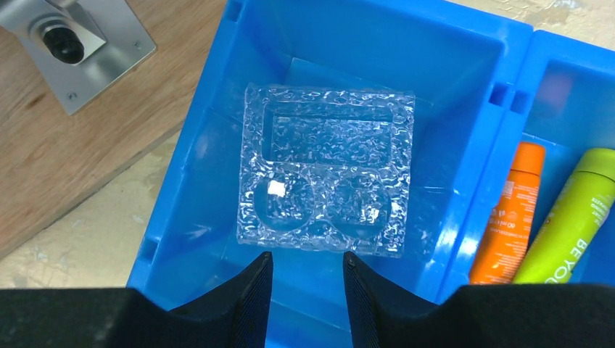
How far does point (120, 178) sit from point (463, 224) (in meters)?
0.286

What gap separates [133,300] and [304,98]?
16.6cm

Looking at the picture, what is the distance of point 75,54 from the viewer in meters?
0.237

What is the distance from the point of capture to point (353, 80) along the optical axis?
0.265m

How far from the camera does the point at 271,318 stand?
0.802ft

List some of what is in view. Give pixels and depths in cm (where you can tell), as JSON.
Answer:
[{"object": "clear textured plastic insert", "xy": [326, 177]}, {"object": "lime-green tube", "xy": [573, 218], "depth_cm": 22.0}, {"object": "orange tube", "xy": [510, 210], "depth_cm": 22.6}]

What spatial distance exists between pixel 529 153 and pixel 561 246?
0.068 meters

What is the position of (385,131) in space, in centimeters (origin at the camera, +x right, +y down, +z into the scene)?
(4.2, -2.7, 18.4)

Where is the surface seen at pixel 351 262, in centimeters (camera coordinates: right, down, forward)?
(1.5, 3.2, 12.1)

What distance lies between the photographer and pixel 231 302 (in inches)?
3.13

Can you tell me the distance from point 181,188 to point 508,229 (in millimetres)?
222

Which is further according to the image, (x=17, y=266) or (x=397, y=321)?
(x=17, y=266)

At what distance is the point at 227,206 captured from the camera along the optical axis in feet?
0.791

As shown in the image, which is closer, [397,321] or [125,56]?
[397,321]

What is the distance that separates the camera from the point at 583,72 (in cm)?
15.2

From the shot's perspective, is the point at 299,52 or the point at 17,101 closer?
the point at 299,52

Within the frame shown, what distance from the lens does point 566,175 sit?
0.247m

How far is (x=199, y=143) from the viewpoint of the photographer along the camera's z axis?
0.555ft
